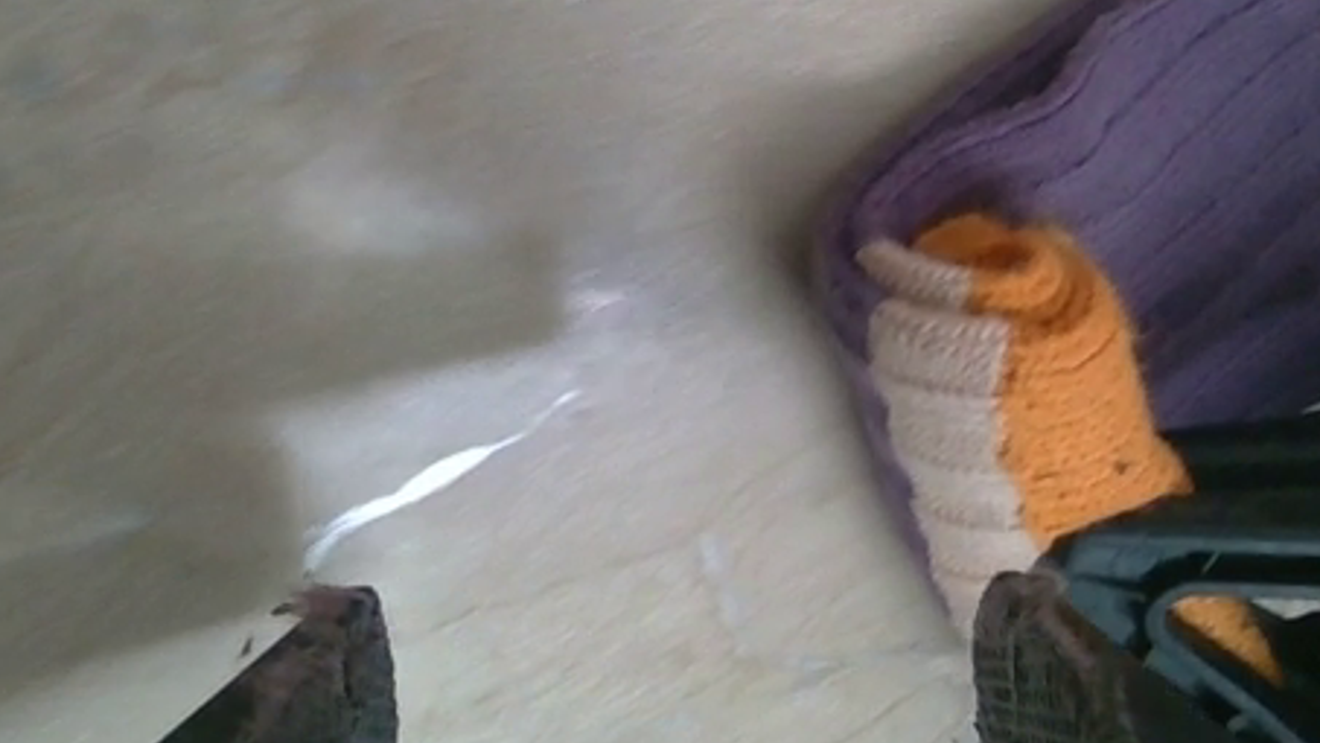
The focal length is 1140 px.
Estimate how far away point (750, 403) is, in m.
0.13
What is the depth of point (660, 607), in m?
0.13
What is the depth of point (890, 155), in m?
0.12
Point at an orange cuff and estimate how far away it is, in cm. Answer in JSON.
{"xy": [1056, 400], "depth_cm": 11.1}
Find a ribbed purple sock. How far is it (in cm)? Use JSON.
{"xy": [1318, 112], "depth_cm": 15.1}
